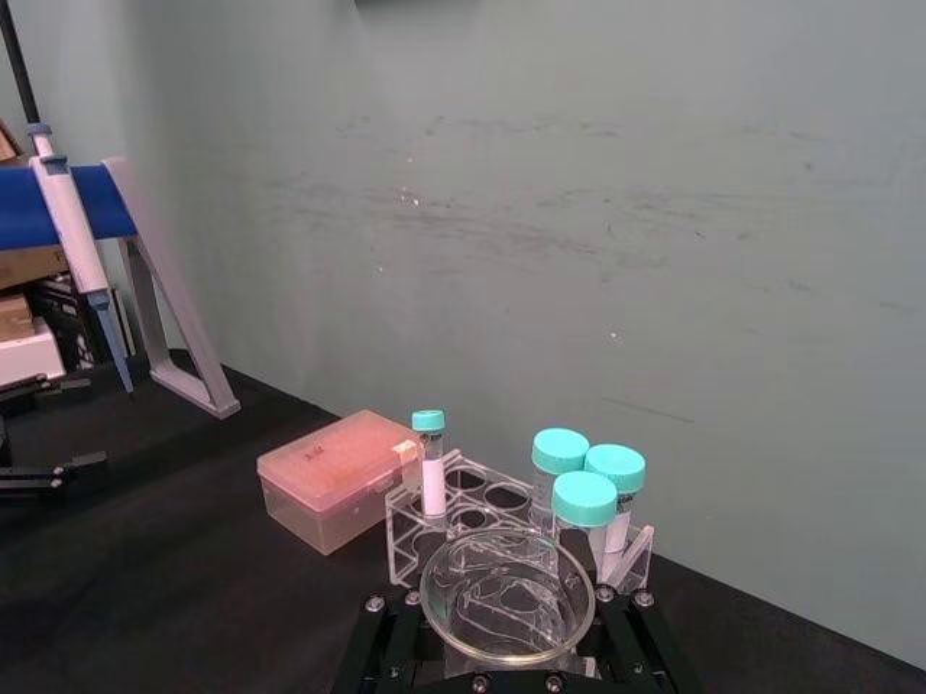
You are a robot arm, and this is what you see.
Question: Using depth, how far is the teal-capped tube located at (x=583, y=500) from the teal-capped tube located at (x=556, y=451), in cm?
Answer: 4.9 centimeters or so.

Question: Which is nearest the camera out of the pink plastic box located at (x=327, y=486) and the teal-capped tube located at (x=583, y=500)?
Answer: It looks like the teal-capped tube is nearer.

